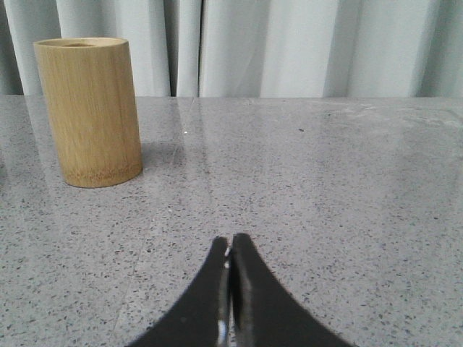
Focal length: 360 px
Query: Give an estimate of the overall length of the bamboo holder.
A) 14.5 cm B) 23.4 cm C) 9.0 cm D) 5.6 cm
Result: A) 14.5 cm
Query: How much is the width of the bamboo holder?
A) 3.6 cm B) 7.4 cm C) 1.7 cm D) 15.5 cm
Result: B) 7.4 cm
Query: What's the distance to the bamboo holder from the camera position?
A) 29.3 cm B) 9.2 cm C) 16.4 cm D) 52.2 cm
Result: A) 29.3 cm
